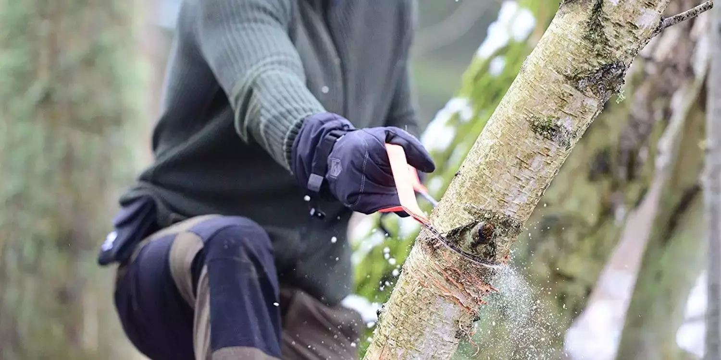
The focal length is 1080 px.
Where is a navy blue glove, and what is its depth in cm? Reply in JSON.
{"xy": [353, 162], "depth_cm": 153.4}
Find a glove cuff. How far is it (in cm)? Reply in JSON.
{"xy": [316, 149], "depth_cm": 162.2}
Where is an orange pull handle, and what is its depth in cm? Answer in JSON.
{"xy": [405, 184], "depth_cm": 148.0}
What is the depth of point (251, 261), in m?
1.811
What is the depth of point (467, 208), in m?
1.385
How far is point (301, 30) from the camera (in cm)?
200.4
